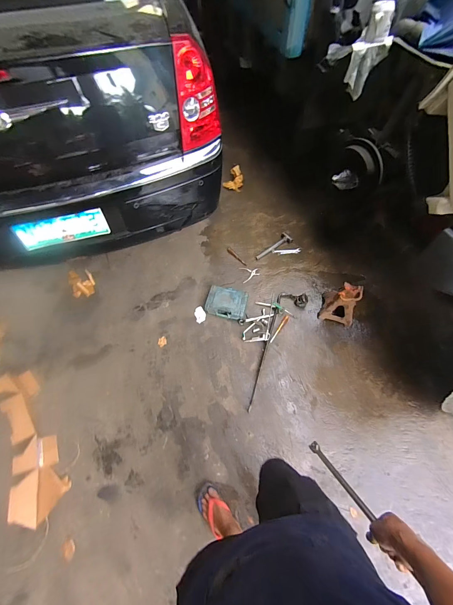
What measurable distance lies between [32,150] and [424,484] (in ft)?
8.860

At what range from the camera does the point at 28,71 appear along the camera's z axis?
1.245 m

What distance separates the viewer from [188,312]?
158.7cm

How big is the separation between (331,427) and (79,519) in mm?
1153

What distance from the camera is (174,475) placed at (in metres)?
1.195

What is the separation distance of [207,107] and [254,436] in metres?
1.501

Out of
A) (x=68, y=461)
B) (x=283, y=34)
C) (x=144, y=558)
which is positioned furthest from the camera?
(x=283, y=34)

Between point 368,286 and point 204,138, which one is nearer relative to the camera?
point 204,138

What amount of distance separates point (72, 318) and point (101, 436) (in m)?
0.686

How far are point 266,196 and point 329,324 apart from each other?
1.092m

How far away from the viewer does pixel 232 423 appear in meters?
1.300

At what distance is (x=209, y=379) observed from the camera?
140.2 centimetres

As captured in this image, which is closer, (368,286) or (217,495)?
(217,495)

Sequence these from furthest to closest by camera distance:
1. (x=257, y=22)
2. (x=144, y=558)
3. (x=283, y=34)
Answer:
(x=257, y=22)
(x=283, y=34)
(x=144, y=558)

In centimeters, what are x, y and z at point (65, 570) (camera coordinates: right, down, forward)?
(-61.0, 101.8, 102.2)

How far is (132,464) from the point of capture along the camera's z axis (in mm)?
1209

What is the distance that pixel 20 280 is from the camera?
1.682 m

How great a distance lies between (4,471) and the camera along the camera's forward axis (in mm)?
1111

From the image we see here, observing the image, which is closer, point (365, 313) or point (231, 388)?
point (231, 388)

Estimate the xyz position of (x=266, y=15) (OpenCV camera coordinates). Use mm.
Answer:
(219, -1562, 1466)

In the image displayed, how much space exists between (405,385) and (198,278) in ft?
4.190

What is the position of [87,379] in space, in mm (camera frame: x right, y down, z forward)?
(-721, 396, 1391)

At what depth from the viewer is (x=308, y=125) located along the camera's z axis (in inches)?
61.51
